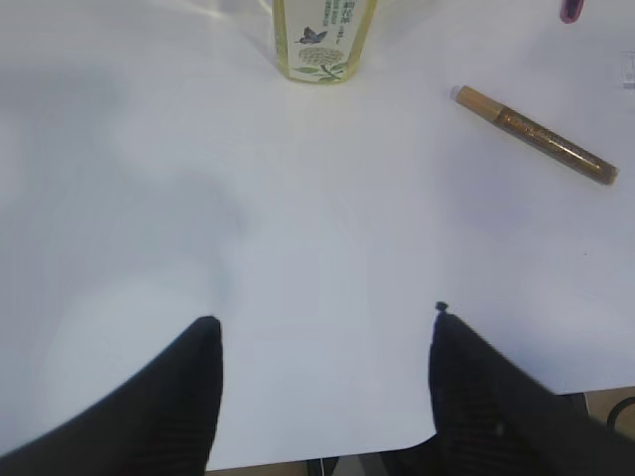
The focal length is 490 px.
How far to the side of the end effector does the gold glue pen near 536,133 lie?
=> Maybe 15.4 centimeters right.
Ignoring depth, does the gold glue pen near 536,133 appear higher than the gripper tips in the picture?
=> Yes.
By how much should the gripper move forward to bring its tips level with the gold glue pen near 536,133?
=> 25.6 centimeters in the pointing direction.
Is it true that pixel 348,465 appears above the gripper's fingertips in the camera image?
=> No.
